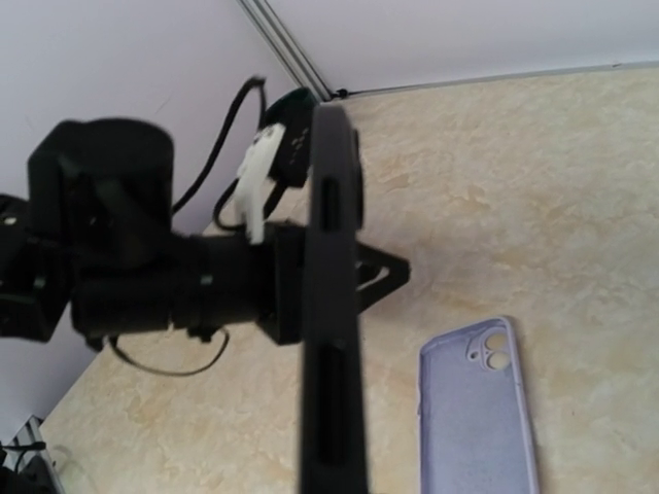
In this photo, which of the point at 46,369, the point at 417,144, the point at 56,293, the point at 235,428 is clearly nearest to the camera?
the point at 56,293

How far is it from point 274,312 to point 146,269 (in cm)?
7.8

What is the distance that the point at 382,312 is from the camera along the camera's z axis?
1.524 ft

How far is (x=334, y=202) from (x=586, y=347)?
302mm

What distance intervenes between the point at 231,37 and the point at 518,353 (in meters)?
0.723

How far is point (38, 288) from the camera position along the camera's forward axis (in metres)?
0.261

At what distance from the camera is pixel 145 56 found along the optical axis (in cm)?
76.6

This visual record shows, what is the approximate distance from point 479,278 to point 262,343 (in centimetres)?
23.0

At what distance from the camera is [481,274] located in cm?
42.9

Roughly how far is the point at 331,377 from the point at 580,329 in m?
0.329

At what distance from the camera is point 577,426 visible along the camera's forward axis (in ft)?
0.967

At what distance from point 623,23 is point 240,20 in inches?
24.03

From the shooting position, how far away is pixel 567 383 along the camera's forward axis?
1.043 feet

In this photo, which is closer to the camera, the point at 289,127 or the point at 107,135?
the point at 107,135

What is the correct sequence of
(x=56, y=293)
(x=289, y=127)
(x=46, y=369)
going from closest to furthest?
1. (x=56, y=293)
2. (x=289, y=127)
3. (x=46, y=369)

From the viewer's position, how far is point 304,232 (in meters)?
0.301

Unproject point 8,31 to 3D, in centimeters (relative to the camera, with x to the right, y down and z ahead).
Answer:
(-43.9, -30.1, 63.4)

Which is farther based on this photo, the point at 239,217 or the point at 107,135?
the point at 239,217

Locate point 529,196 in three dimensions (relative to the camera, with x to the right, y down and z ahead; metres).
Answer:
(0.187, -0.047, 0.459)

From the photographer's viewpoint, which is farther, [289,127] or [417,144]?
[417,144]

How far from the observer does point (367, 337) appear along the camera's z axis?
45.4 centimetres

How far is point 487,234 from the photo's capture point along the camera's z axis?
45.7 cm

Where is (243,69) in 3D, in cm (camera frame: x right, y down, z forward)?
(-14.0, -30.8, 87.7)
